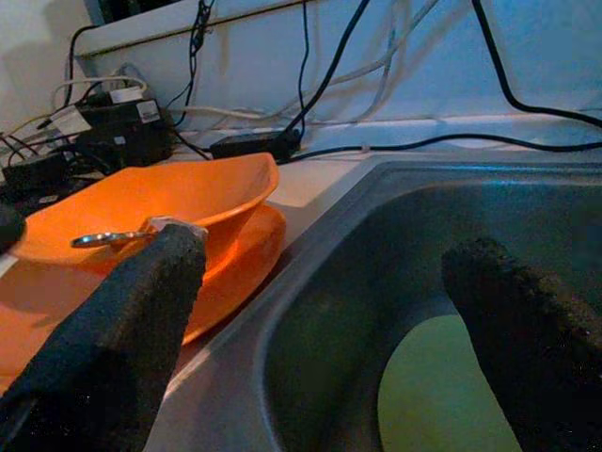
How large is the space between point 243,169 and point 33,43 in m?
0.61

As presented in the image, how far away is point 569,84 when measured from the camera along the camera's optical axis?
0.38m

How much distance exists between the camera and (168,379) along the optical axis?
0.256 feet

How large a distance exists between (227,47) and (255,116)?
107 mm

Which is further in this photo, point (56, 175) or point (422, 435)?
point (56, 175)

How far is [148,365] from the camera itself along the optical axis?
0.07 metres

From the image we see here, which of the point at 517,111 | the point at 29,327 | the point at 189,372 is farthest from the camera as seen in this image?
the point at 517,111

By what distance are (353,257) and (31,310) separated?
0.25 m

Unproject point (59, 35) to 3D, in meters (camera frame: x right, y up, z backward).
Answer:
(-0.450, 0.351, -0.707)

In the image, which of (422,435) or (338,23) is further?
(338,23)

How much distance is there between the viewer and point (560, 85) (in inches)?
15.07

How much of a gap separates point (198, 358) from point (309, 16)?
0.43 m

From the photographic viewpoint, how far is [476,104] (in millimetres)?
435

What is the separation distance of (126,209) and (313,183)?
0.20 metres

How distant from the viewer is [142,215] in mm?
351

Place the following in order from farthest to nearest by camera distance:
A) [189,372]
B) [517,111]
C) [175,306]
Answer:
[517,111] > [189,372] > [175,306]

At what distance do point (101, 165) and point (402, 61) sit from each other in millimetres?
473

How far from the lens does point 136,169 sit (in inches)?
14.22

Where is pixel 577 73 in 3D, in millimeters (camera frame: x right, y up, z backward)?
(277, 147, -372)

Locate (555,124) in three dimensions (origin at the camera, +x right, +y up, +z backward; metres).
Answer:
(0.269, 0.102, -0.392)

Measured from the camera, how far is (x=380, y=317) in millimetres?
374

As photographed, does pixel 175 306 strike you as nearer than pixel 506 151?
Yes

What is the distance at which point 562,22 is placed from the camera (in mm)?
358
